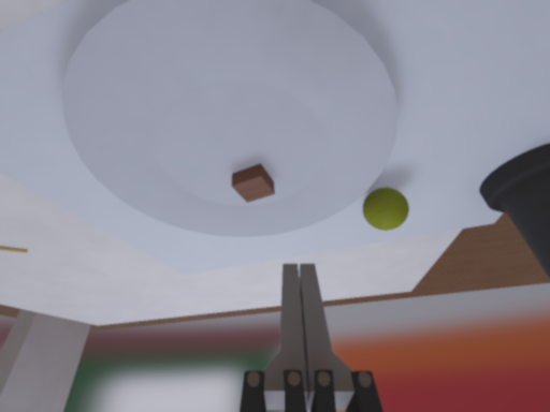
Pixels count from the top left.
Of point (365, 3) and the ball at pixel (386, 208), nearest the camera position is point (365, 3).
The block at pixel (252, 182) appears at a camera distance of 217 mm.
From the viewpoint of this photo, point (429, 24) is 142 mm away.
